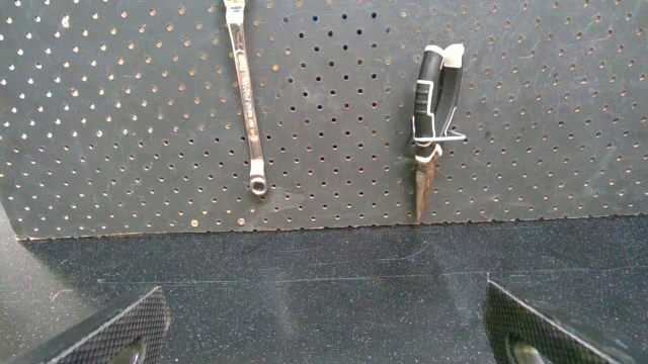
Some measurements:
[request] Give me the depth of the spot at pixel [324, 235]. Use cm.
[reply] approximately 35.3 centimetres
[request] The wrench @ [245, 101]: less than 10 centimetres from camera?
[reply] no
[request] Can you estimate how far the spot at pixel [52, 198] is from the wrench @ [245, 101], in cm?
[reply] approximately 24.3 centimetres
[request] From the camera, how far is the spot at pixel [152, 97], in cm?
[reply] approximately 31.2 centimetres
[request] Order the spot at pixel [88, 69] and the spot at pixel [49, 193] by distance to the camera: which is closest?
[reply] the spot at pixel [88, 69]
